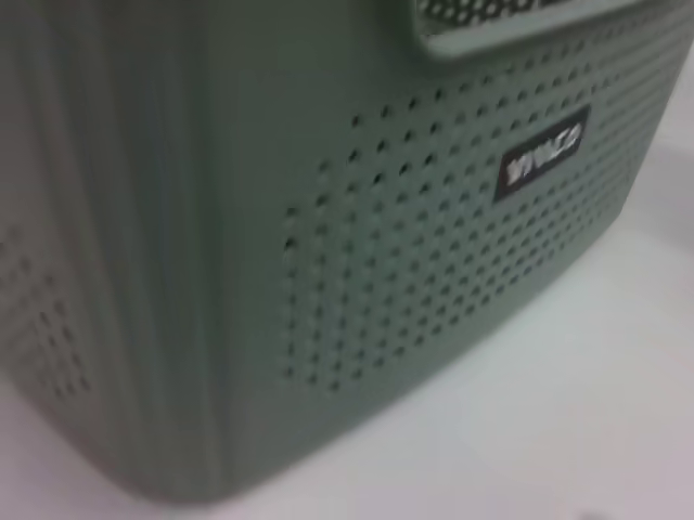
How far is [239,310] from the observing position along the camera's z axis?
0.174 meters

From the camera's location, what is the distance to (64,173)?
0.472 ft

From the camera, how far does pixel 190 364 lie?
177 mm

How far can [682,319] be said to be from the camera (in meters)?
0.337

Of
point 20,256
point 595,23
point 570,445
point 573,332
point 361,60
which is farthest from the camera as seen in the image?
point 573,332

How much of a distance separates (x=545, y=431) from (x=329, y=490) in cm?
9.4

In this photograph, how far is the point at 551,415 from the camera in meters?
0.280

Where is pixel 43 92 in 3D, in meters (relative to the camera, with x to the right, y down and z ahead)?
(-0.059, -0.034, 0.132)

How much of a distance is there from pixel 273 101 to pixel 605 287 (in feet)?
0.871

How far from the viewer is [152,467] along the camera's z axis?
0.696 ft

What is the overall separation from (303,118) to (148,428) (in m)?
0.106

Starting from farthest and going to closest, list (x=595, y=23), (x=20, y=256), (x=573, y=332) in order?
(x=573, y=332) → (x=595, y=23) → (x=20, y=256)

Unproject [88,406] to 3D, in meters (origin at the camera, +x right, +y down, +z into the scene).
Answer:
(-0.079, 0.045, 0.210)

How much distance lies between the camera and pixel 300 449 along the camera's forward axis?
0.239m

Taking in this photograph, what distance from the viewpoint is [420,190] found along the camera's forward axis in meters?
0.200

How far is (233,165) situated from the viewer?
14.6 cm

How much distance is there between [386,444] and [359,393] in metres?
0.031

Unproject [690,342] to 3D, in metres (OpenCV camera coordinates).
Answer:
(0.170, 0.038, 0.323)

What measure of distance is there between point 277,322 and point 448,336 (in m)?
0.102

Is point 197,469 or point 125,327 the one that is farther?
point 197,469

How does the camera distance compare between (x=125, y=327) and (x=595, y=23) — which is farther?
(x=595, y=23)

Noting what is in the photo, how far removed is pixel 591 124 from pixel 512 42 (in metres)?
0.089

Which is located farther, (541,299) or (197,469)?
(541,299)
